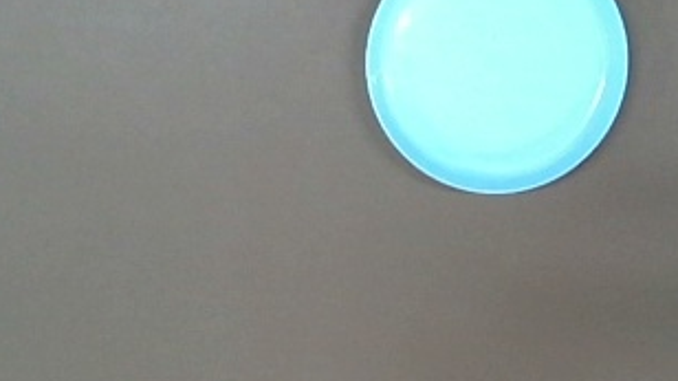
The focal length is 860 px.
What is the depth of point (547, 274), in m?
0.645
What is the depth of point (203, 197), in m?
0.646
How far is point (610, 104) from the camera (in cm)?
61.1
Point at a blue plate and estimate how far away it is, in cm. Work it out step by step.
Location: (496, 42)
Edge pixels: (366, 61), (626, 61)
Size in pixels = 626 - 366 = 260 px
Physical size ≈ 18.5 cm
Distance = focal length * physical size / size in pixels = 860 * 18.5 / 260 = 61.2 cm
